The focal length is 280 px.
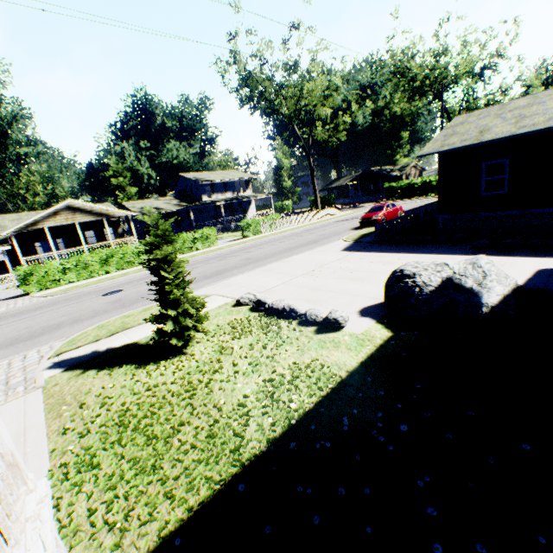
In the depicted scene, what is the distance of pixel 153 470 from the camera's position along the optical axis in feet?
13.0

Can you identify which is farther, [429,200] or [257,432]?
[429,200]

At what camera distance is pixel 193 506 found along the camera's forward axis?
3.37 metres

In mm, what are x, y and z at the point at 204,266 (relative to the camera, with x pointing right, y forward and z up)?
(-4791, 18359, 660)

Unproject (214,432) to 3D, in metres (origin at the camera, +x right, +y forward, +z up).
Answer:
(-0.99, 4.45, -2.51)

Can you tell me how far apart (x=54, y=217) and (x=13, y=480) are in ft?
103

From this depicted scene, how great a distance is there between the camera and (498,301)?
5934 millimetres

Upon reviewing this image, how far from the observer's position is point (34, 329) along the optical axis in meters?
11.2

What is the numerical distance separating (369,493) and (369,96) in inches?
3509

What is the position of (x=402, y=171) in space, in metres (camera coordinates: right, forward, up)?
(26.74, 58.81, 22.33)

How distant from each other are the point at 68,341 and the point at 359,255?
12.8 m

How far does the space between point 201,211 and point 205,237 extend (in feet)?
66.3

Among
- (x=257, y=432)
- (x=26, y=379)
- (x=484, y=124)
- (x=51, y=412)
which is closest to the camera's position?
(x=257, y=432)

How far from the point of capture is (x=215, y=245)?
27.5 meters

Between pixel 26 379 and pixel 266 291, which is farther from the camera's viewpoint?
pixel 266 291

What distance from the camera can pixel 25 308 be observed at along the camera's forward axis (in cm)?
1490

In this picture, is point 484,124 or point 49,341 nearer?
point 49,341

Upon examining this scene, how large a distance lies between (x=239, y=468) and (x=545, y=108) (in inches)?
748

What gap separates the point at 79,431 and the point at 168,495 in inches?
102

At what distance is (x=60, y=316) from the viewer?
12344 millimetres

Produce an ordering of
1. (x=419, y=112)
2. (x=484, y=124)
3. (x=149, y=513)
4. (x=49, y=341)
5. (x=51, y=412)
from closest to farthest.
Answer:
(x=149, y=513)
(x=51, y=412)
(x=49, y=341)
(x=484, y=124)
(x=419, y=112)

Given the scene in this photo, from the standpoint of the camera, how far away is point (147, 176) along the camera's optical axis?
2186 inches

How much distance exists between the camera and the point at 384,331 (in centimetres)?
667
